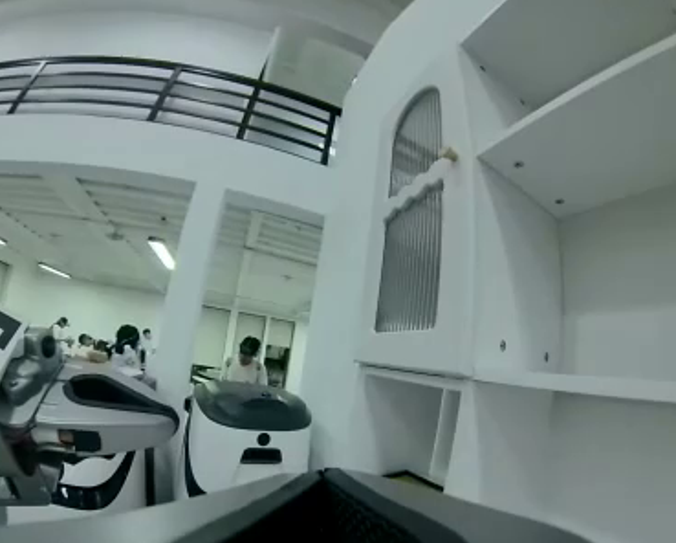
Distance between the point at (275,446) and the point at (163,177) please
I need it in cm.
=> 216.7 centimetres.
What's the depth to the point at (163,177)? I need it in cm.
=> 204.5 centimetres.
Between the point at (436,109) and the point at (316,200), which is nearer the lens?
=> The point at (436,109).
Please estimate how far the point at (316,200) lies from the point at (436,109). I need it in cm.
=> 191.3 centimetres.
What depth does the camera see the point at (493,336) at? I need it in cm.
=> 35.3 centimetres.
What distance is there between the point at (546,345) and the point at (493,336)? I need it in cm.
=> 14.9 centimetres.
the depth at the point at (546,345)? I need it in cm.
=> 39.9 centimetres.
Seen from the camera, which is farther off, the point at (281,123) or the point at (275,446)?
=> The point at (281,123).
